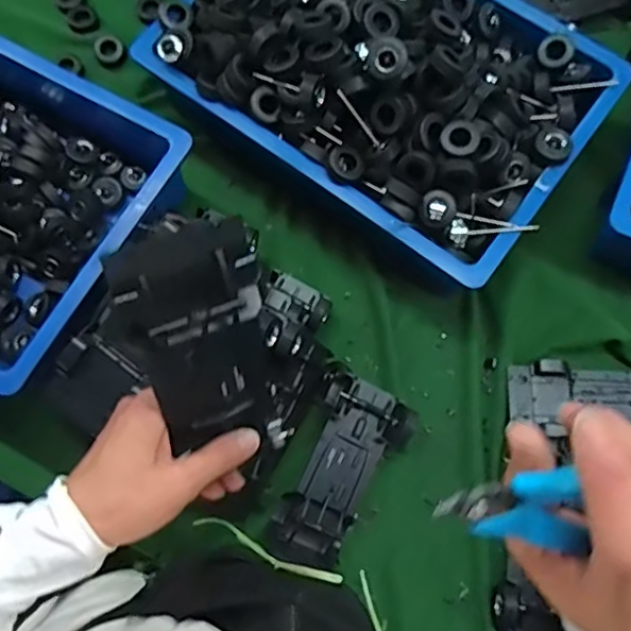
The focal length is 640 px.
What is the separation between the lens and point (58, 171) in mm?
747

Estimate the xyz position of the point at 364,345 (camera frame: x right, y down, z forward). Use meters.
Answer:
(0.055, 0.034, 0.722)

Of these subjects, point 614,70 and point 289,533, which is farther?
point 614,70

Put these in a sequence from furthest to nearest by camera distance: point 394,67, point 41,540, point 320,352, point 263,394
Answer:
point 320,352, point 394,67, point 263,394, point 41,540

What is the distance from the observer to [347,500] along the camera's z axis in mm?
650

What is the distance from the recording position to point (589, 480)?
0.211 metres

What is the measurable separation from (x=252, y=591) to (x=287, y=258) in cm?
38.5

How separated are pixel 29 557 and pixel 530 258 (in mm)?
623

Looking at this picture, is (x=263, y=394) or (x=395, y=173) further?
(x=395, y=173)

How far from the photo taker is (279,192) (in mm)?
792

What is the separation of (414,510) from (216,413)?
348 millimetres

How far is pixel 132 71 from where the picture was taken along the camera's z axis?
0.824 meters

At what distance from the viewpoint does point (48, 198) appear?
0.735m

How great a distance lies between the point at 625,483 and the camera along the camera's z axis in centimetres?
20.5

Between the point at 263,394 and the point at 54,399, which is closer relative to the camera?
the point at 263,394

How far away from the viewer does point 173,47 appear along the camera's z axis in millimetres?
677

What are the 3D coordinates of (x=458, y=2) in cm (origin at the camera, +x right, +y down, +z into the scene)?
(15.9, -34.9, 71.8)

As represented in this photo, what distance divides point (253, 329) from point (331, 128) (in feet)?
1.243

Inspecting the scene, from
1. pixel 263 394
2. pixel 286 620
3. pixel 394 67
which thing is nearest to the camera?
pixel 263 394

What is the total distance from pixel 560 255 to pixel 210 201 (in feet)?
1.388

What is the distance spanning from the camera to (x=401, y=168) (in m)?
0.639

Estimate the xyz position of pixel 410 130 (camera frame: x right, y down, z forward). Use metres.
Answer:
(0.094, -0.184, 0.640)

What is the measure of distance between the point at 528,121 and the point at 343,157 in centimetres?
20.5
